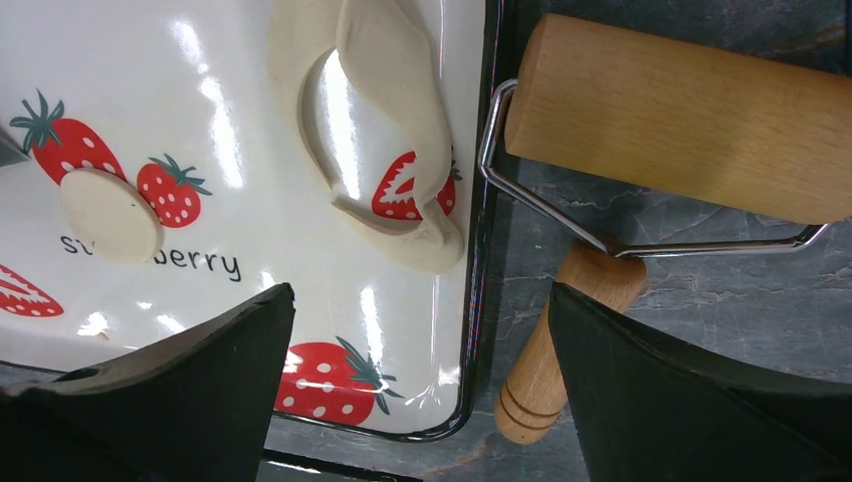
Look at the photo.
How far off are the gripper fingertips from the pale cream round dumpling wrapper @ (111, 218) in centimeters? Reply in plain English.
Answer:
Something like 17.1 centimetres.
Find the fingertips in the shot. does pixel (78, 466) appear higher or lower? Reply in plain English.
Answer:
Pixel (78, 466) is lower in the shot.
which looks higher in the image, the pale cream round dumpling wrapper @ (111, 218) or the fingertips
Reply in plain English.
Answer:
In the image, the pale cream round dumpling wrapper @ (111, 218) appears higher than the fingertips.
